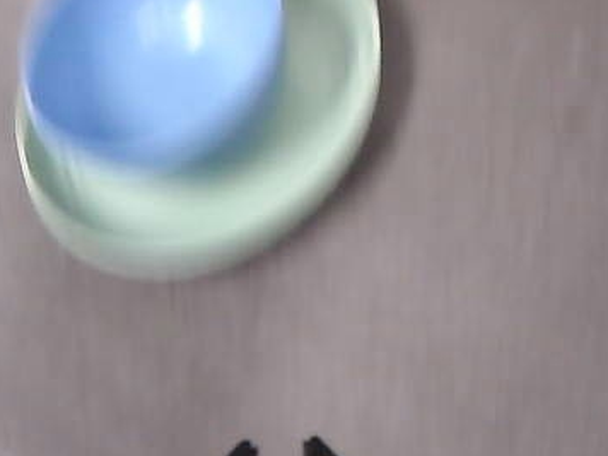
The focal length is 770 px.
Q: How far from the camera would you say the blue bowl at pixel (154, 29) is? No need to be exact.
A: 431 millimeters
Q: How far from the camera would you say pixel (168, 157) is? No need to be exact.
A: 343 millimeters
Q: Along the camera's optical axis, how much farther is pixel (132, 72) than pixel (530, 274)? No need to be exact.
A: 91 millimeters
